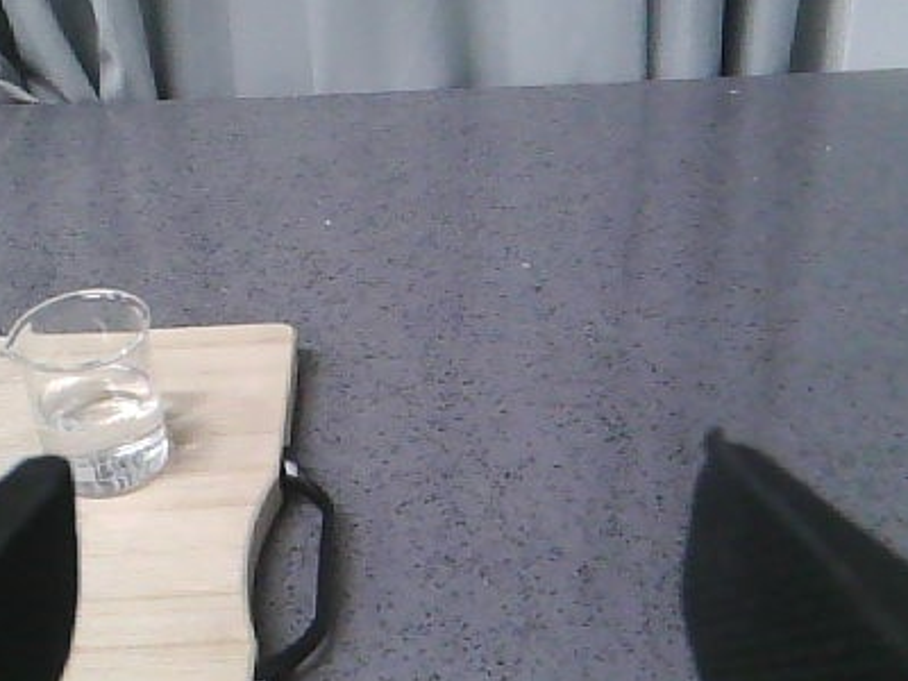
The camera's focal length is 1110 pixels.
- Any idea how wide the cup is?
1: 2.4 centimetres 2: 1.4 centimetres 3: 7.2 centimetres 4: 4.2 centimetres
- 4
- Give me a length estimate for the cup.
1: 4.1 centimetres 2: 7.5 centimetres
- 2
- Calculate the distance from the black handle seen at column 278, row 668 to the cup seen at column 80, row 346.
1: 23.8 centimetres 2: 14.0 centimetres
- 2
